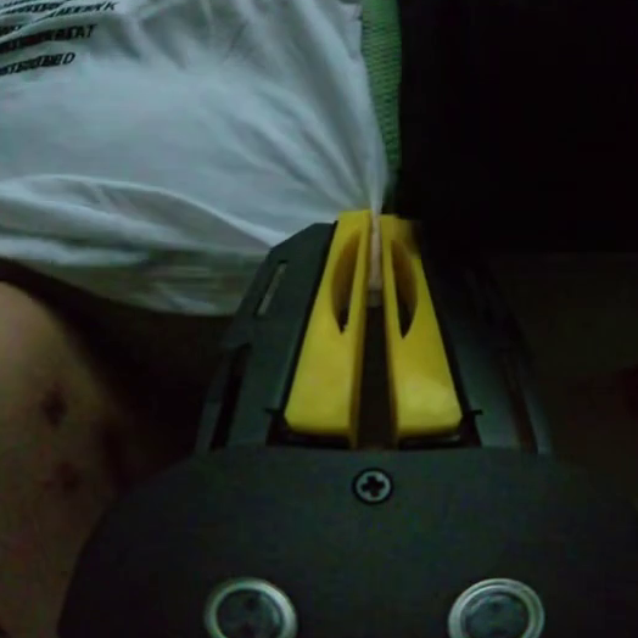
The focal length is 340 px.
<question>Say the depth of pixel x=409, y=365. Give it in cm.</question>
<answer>7.4 centimeters</answer>
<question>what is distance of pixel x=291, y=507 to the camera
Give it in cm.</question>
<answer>5.3 centimeters</answer>
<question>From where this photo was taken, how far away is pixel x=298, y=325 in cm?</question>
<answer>8.3 centimeters</answer>
